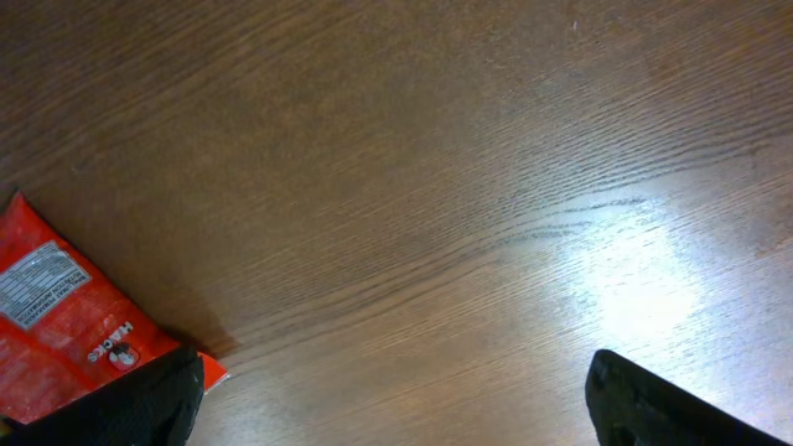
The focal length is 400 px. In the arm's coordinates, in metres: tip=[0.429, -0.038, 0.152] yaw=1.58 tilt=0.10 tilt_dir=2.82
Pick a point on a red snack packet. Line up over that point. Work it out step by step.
Red snack packet: pixel (78, 335)
Spot straight below the gripper: (386, 194)
Gap right in the picture ≈ -0.190 m
Gap up in the picture ≈ -0.083 m
Picture right, in the arm's axes = (cos(yaw), sin(yaw)) = (cos(1.58), sin(1.58)) = (-0.009, 1.000)
Picture up, in the arm's axes = (-sin(yaw), cos(yaw)) = (-1.000, -0.009)
Move = gap right × picture right + gap up × picture up = -0.190 × (-0.009, 1.000) + (-0.083) × (-1.000, -0.009) = (0.085, -0.189) m
Target = tip + move = (0.429, -0.038) + (0.085, -0.189) = (0.514, -0.227) m
Distance to move = √(0.085² + (-0.189)²) = 0.207 m
Lined up already (within 0.02 m)? 0.207 ≥ 0.02, so no
